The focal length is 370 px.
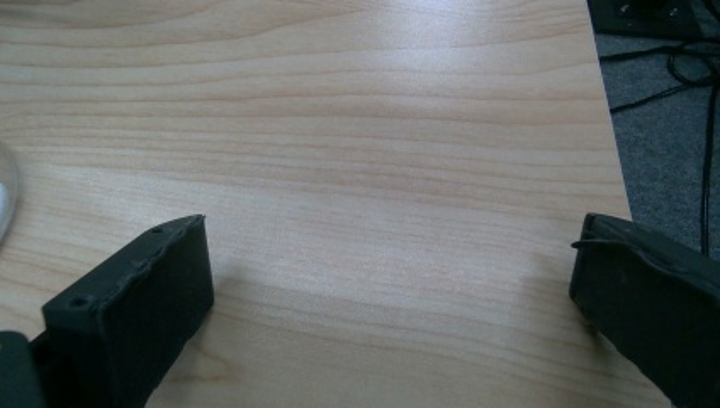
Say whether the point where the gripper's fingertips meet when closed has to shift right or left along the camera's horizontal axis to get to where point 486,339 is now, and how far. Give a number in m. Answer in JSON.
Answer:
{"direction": "right", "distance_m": 0.022}

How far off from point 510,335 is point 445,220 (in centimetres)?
3.4

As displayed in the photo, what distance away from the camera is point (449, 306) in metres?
0.094

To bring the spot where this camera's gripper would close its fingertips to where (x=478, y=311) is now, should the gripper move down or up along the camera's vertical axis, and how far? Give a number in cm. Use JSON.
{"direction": "down", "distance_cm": 2.1}

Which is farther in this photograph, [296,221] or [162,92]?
[162,92]

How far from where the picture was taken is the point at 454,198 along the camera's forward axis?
0.356 ft

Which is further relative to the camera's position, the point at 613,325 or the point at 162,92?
the point at 162,92

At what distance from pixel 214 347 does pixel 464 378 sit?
0.061 metres

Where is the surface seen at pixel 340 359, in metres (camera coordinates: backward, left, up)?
(-0.089, 0.005, -0.038)

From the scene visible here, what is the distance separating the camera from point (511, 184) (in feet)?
0.362

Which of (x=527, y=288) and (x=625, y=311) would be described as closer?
(x=625, y=311)

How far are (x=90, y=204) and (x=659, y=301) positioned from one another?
0.458 ft

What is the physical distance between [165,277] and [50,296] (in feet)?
0.183

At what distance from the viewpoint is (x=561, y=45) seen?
13.8 centimetres

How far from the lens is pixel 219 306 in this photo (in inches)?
3.73

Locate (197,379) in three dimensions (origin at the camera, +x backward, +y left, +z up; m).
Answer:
(-0.087, 0.038, -0.042)

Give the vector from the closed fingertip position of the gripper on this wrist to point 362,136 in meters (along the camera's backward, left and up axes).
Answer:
(-0.007, 0.008, 0.028)

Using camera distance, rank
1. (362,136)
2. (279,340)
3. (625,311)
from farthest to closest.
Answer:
(362,136) → (279,340) → (625,311)

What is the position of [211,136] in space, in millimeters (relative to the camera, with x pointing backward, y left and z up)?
(-119, 48, 22)

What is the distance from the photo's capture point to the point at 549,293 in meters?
0.095

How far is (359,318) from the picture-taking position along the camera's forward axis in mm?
93

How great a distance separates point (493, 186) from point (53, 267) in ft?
0.413

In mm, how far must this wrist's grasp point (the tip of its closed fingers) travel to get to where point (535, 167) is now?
49

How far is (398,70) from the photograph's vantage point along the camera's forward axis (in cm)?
13.2

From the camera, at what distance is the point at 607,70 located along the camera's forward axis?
114.8 centimetres

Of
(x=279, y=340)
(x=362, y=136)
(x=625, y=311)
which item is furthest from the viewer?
(x=362, y=136)

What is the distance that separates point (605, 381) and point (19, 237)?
0.520 ft
